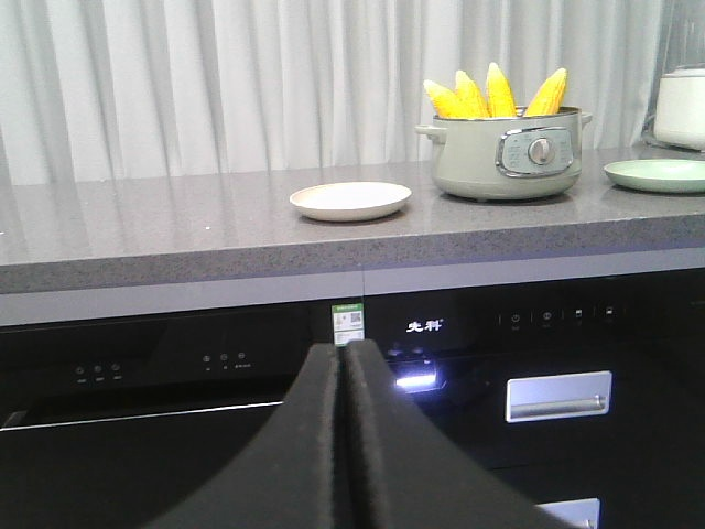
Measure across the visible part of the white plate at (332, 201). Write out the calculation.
Actual size ≈ 19.0 cm
Endpoints: (290, 201), (405, 201)
Size in the image = 405 − 290 = 115 px
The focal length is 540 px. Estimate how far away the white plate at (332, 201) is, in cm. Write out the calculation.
Depth = focal length × actual size / size in the image = 540 × 19.0 / 115 = 89.2 cm
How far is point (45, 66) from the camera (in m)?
1.26
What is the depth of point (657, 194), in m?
0.87
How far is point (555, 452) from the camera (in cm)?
87.3
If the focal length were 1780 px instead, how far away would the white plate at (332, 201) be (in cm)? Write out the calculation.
Depth = focal length × actual size / size in the image = 1780 × 19.0 / 115 = 294.1 cm
